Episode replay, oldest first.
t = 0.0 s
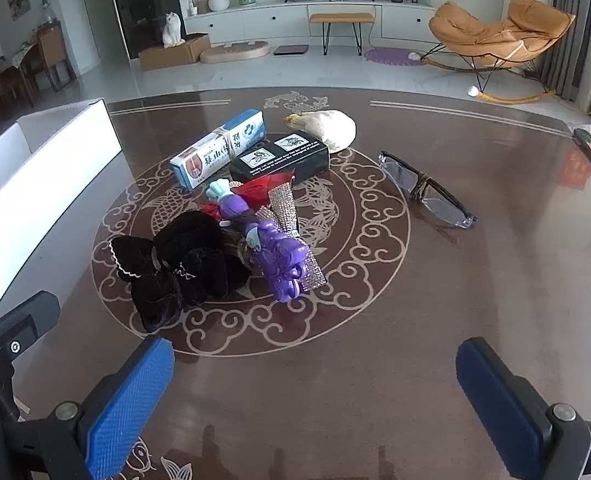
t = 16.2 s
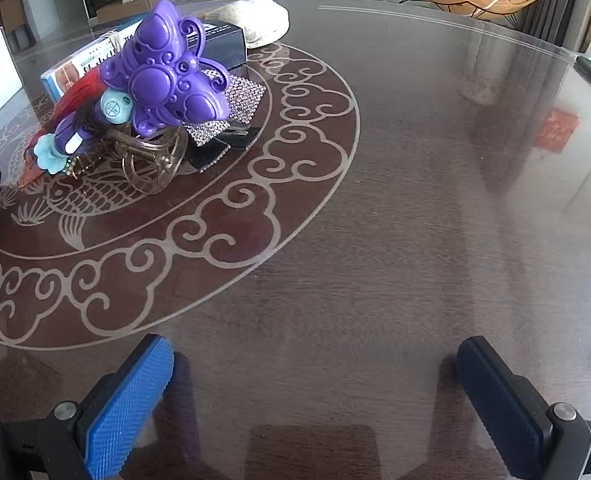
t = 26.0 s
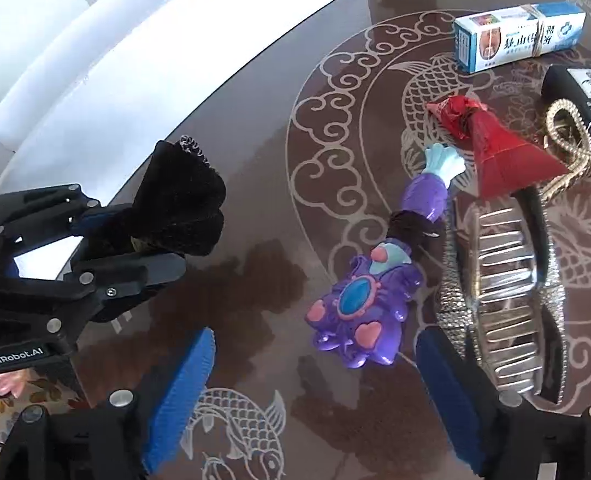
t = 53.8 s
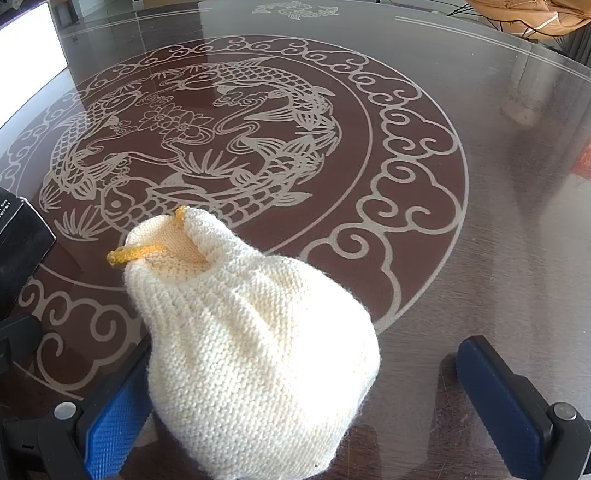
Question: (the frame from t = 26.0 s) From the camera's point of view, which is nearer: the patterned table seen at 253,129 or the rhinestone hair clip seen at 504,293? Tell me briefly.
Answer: The rhinestone hair clip, it seems.

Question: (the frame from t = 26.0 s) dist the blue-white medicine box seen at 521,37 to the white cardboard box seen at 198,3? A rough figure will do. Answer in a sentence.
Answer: I get 26 cm.

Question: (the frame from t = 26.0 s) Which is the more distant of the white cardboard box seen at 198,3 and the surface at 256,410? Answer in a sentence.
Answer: The white cardboard box seen at 198,3 is more distant.

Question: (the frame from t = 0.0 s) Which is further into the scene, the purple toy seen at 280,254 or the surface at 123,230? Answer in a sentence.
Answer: The surface at 123,230 is further.

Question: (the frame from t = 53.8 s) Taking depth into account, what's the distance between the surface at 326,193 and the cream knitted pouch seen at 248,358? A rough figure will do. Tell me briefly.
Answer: About 10 cm, straight-line.

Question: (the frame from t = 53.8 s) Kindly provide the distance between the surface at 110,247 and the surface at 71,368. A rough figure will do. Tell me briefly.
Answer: Looks like 6 cm.

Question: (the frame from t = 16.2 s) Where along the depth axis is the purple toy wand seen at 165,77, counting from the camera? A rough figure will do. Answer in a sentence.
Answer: I'd say 11 cm.

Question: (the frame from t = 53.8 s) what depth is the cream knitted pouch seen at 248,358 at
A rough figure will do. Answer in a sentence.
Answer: I'd say 7 cm.

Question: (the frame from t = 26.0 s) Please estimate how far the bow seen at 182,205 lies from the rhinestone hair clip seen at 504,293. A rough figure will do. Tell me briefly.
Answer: Straight line: 15 cm.

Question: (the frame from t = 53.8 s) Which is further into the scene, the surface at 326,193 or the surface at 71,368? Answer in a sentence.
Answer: I'd go with the surface at 326,193.

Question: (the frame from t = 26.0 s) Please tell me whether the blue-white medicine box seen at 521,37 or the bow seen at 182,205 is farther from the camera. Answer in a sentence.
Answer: The blue-white medicine box sits farther back.

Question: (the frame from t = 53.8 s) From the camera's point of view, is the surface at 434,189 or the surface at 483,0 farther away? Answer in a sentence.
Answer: The surface at 483,0 sits farther back.

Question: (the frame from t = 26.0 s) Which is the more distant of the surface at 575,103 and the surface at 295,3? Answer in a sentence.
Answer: It's the surface at 295,3.

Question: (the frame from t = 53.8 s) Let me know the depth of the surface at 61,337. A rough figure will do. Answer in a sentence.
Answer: I'd estimate 12 cm.

